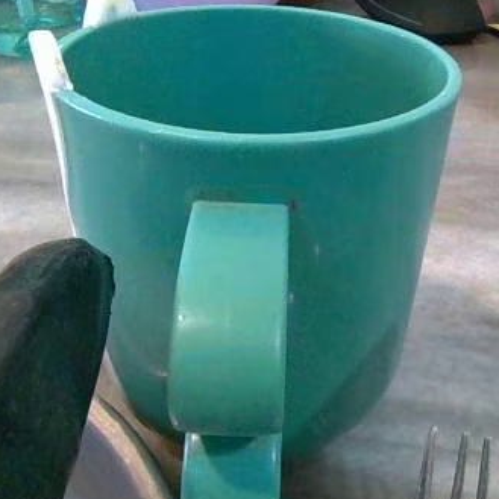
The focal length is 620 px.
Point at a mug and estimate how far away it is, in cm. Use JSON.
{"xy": [251, 149], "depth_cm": 9.3}
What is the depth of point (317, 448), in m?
0.147
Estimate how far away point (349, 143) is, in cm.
9.7
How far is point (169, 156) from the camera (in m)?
0.096
